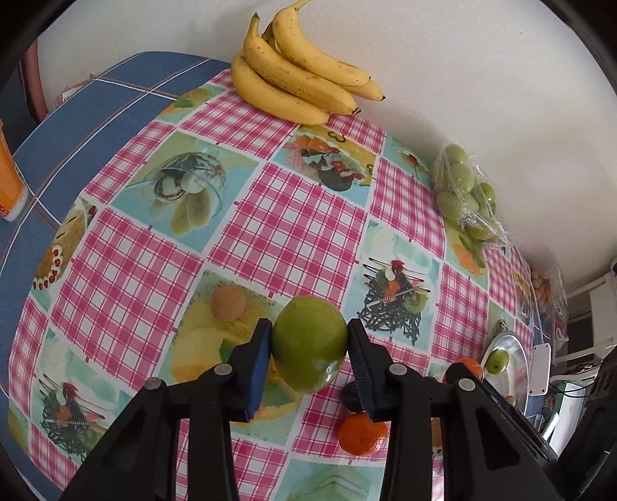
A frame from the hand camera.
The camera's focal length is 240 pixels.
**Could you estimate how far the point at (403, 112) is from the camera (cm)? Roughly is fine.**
31 centimeters.

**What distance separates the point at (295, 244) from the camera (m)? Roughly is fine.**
0.22 meters.

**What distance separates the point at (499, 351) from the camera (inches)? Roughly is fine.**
9 inches.

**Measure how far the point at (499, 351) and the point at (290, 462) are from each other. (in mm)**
304 millimeters.

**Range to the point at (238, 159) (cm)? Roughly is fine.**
23 centimeters.

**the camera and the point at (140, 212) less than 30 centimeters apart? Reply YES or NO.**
YES.

